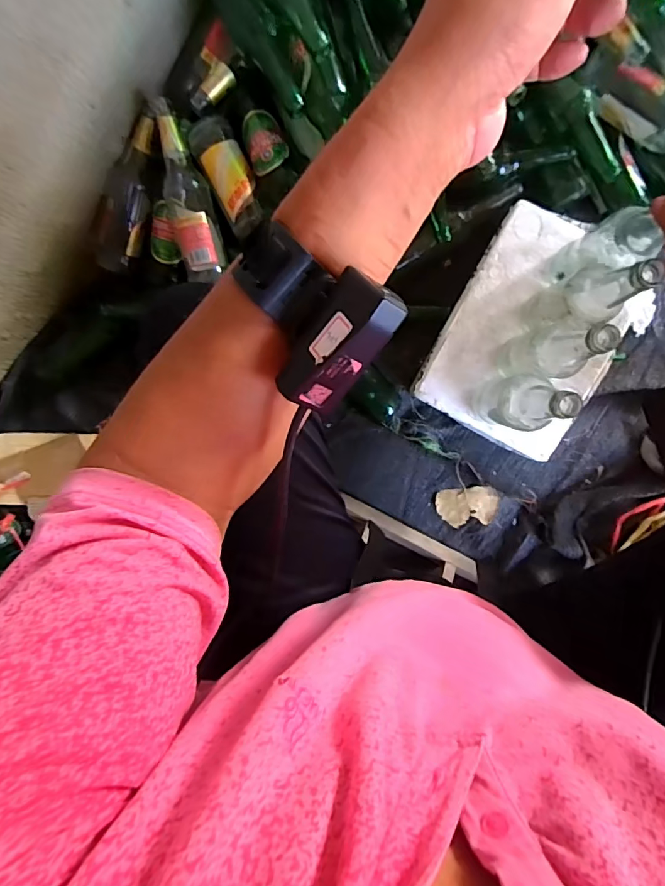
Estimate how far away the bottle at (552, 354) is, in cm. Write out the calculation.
Edge pixels: (497, 354), (617, 347)
Actual size ≈ 14.4 cm
Size in the image = sqrt((617 - 497)^2 + (354 - 347)^2) = 120 px
Focal length ≈ 470 px
Distance from the camera = focal length * actual size / size in the image = 470 * 14.4 / 120 = 56.4 cm
